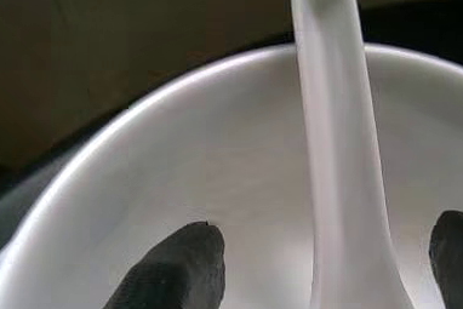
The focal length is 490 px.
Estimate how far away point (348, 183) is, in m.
0.127
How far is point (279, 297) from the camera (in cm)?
14.4
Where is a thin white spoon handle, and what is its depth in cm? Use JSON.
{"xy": [347, 181], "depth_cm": 12.7}
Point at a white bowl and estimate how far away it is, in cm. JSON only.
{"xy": [209, 148], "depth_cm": 12.9}
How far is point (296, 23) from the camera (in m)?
0.117
